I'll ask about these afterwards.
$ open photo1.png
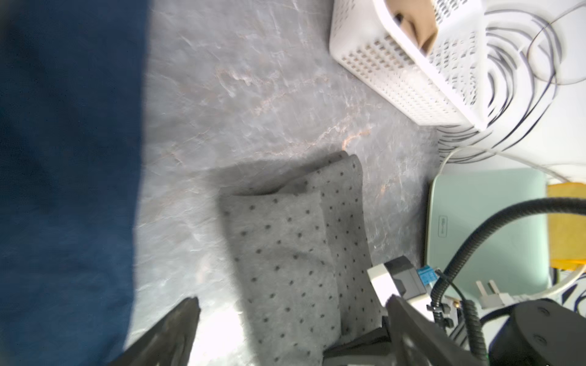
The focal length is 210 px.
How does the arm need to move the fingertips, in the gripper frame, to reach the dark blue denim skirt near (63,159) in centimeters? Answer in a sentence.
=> In the end effector's own frame, reaching the dark blue denim skirt near (63,159) takes a move of 15.2 cm to the left, 4.1 cm up and 6.6 cm forward.
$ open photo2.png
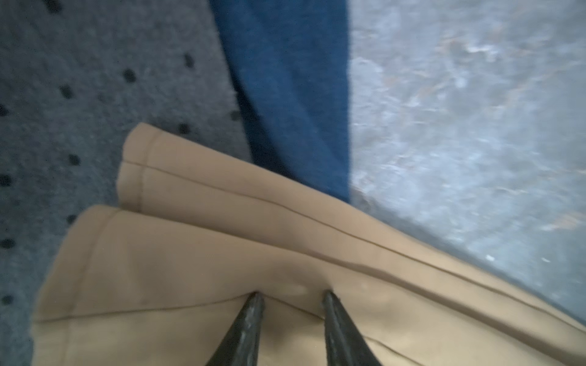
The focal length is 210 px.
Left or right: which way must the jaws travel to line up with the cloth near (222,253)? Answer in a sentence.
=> The lateral correction needed for the cloth near (222,253) is to the left.
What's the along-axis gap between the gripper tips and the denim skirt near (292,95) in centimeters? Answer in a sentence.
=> In the gripper's forward direction, the gap from the tips to the denim skirt near (292,95) measures 4.3 cm.
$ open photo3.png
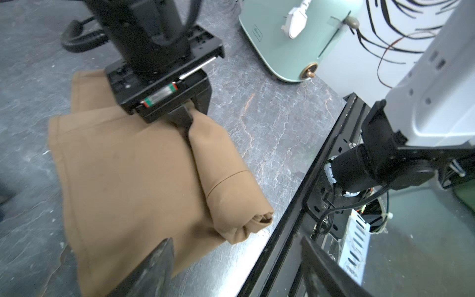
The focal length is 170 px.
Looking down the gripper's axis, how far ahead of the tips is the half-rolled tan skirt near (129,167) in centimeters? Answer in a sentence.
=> Measured along the approach axis, the fingertips are short of the half-rolled tan skirt near (129,167) by 8.9 cm.
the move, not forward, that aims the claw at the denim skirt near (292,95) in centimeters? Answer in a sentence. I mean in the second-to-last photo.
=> Along its own axes, the gripper should go toward the denim skirt near (292,95) by 0.0 cm to the right and 7.9 cm up.
